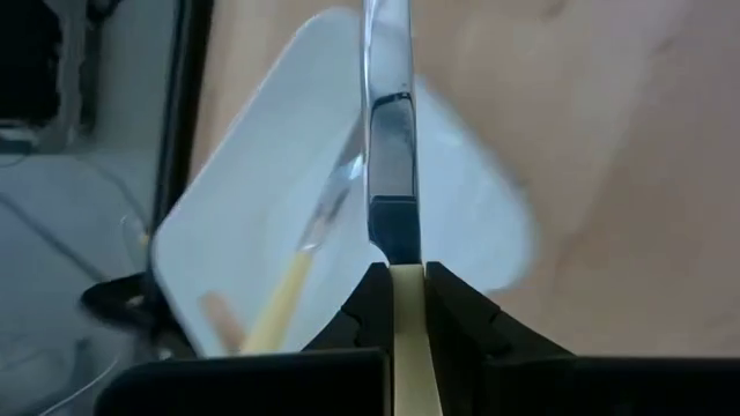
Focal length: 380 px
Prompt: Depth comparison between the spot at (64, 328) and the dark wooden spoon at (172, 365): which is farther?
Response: I can't answer that: there isn't a dark wooden spoon in the photo.

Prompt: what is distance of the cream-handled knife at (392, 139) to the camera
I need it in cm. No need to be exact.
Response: Somewhere near 10 cm.

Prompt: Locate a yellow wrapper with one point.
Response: I can't find the yellow wrapper in this picture.

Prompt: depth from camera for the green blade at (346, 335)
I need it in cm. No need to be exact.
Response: I'd need a view that shows the green blade, and this one doesn't.

